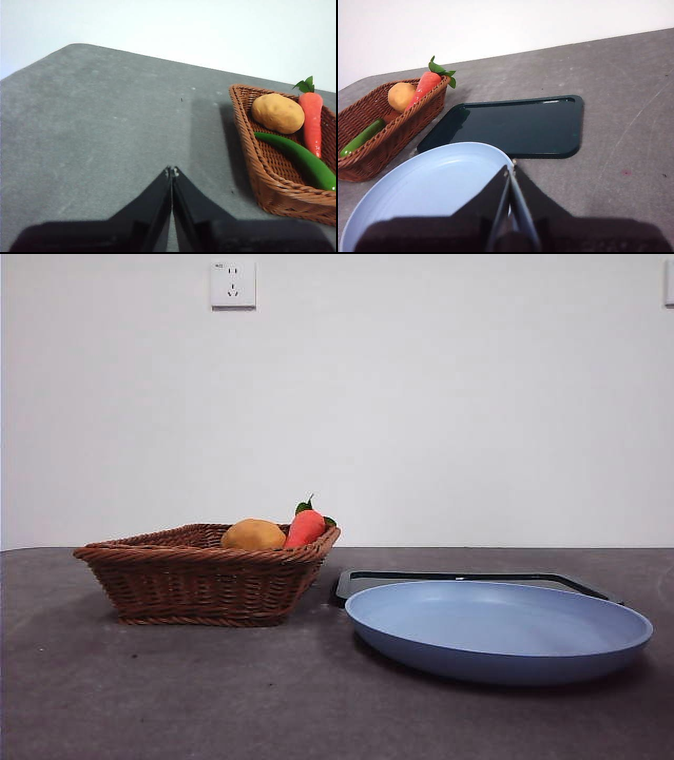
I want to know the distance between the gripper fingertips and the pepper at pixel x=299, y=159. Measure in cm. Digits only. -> 28
